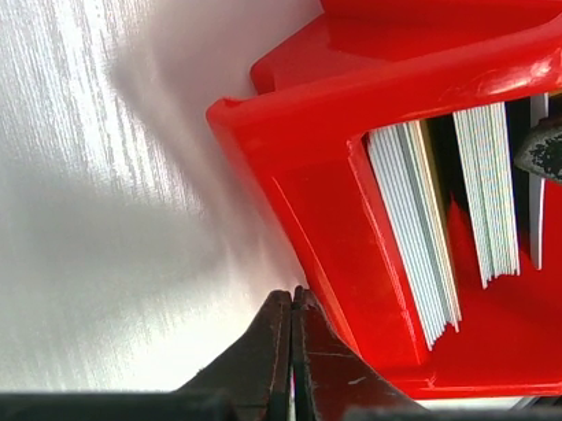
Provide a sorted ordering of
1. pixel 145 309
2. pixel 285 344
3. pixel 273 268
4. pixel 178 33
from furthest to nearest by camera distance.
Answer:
pixel 273 268 > pixel 145 309 > pixel 178 33 > pixel 285 344

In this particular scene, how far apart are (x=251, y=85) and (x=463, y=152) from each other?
5.8 cm

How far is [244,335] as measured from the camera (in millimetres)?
106

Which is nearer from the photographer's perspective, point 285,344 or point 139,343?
point 285,344

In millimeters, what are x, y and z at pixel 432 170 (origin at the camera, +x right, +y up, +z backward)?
(38, 10, -133)

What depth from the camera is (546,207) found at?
0.640 feet

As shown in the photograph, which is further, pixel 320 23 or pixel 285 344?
pixel 320 23

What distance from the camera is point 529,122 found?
13.9 centimetres

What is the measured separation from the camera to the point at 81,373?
14.1 cm

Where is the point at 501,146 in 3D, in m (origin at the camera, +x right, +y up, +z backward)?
(0.056, 0.016, -0.135)

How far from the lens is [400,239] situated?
0.14 metres

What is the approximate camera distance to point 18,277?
12.2 cm

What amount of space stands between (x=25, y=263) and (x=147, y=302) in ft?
0.12

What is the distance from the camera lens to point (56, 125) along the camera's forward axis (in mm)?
116

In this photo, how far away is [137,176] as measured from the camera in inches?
5.20

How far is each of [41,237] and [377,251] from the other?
7.8 centimetres

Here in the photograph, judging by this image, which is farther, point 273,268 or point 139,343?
point 273,268

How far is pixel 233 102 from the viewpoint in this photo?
0.11m

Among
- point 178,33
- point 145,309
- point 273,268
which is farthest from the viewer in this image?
point 273,268

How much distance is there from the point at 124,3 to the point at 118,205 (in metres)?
0.05

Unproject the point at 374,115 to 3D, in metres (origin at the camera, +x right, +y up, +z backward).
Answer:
(0.017, 0.017, -0.100)

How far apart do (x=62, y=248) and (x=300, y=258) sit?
57 millimetres
